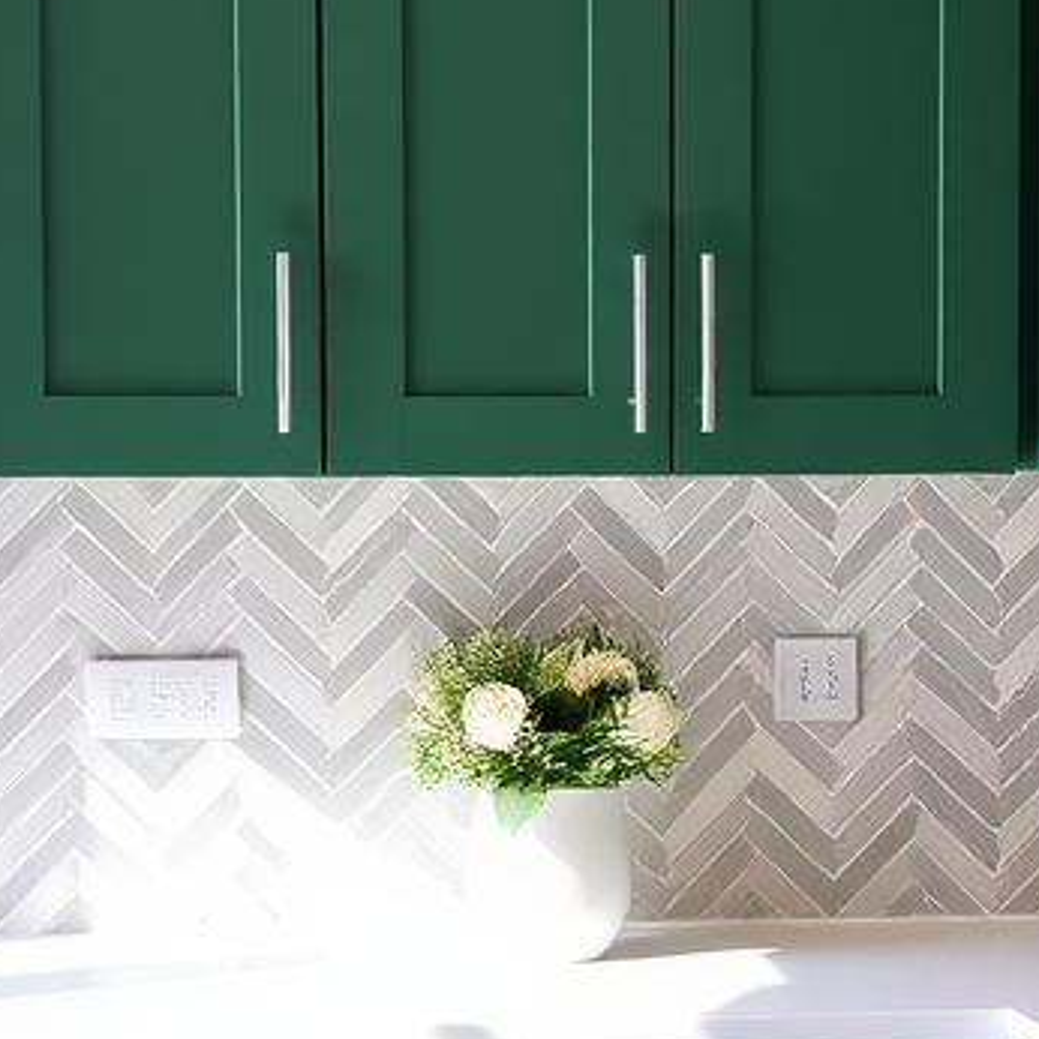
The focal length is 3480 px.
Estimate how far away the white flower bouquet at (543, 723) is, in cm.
354.3
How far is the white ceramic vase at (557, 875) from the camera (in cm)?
351.6
